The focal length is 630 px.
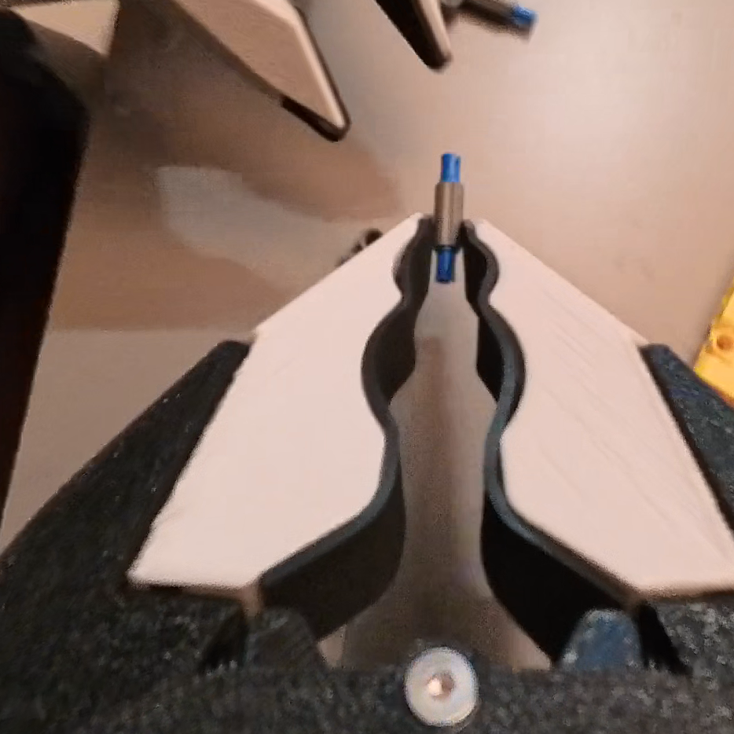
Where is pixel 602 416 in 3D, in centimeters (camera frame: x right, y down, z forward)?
(3.1, 0.6, 8.1)

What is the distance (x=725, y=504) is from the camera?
0.228 feet

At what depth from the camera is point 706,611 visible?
0.201 ft

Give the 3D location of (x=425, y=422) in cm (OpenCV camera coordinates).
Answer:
(1.6, 1.3, 16.5)

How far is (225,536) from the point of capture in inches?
2.91

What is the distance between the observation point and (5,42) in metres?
0.231

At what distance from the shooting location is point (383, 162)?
183 millimetres

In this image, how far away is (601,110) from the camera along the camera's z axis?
0.184 m

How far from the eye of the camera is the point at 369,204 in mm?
180

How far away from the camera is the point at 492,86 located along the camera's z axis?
188 millimetres

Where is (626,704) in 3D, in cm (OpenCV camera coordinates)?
(2.1, 2.7, 5.2)

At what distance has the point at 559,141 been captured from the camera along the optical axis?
182 mm
